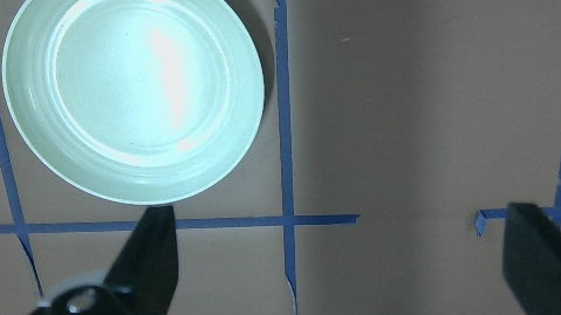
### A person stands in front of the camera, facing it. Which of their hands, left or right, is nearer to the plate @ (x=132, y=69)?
Right

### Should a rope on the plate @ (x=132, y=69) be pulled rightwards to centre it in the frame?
Yes

